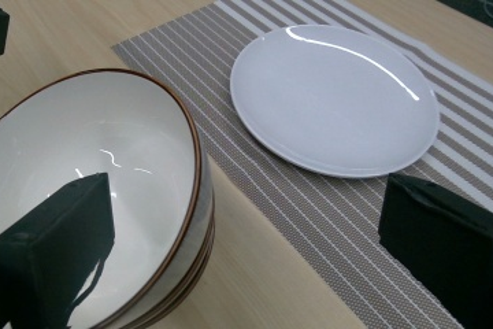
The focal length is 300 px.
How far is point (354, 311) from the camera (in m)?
0.205
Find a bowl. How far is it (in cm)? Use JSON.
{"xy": [104, 122], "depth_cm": 18.1}
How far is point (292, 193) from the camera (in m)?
0.251
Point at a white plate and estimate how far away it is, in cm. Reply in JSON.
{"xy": [336, 104], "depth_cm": 29.8}
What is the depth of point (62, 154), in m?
0.186
